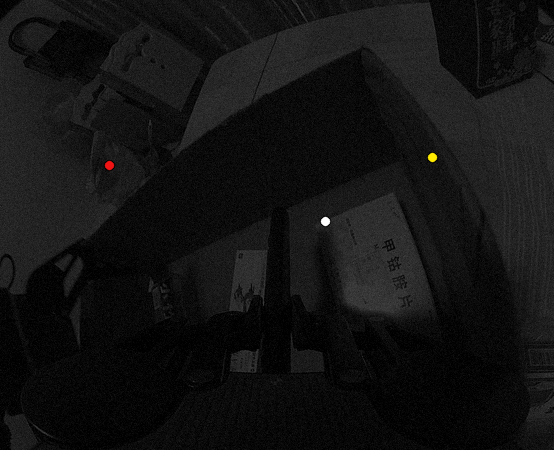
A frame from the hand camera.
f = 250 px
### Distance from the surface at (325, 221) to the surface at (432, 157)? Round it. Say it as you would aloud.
thirteen centimetres

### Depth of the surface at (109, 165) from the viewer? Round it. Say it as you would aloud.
eighty-six centimetres

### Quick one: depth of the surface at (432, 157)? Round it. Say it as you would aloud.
nine centimetres

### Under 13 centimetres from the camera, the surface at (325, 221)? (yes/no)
no

